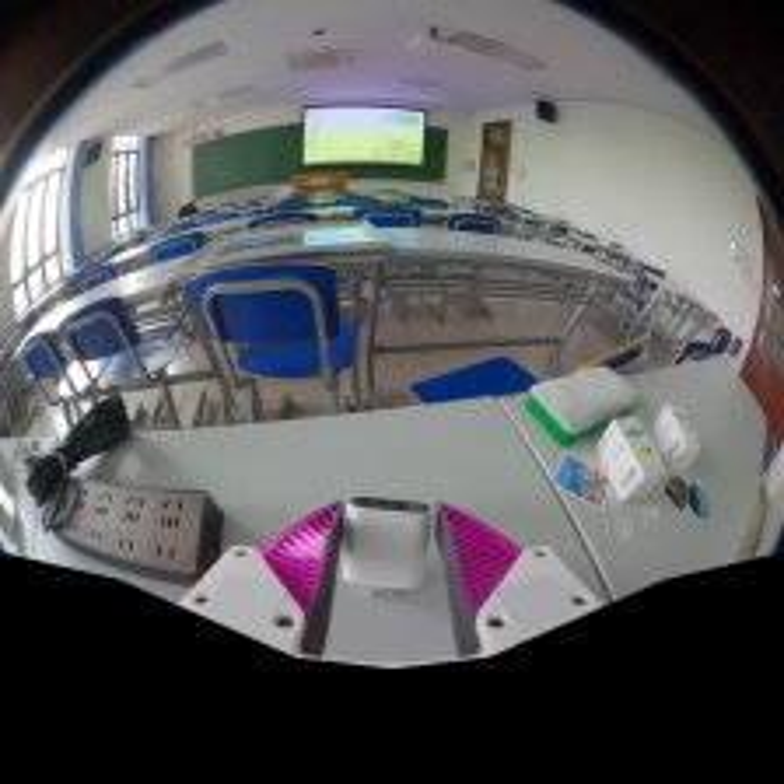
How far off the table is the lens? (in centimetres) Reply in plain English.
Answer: The camera is at 20.8 centimeters.
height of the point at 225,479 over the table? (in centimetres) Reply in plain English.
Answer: It's 0.0 centimeters up.
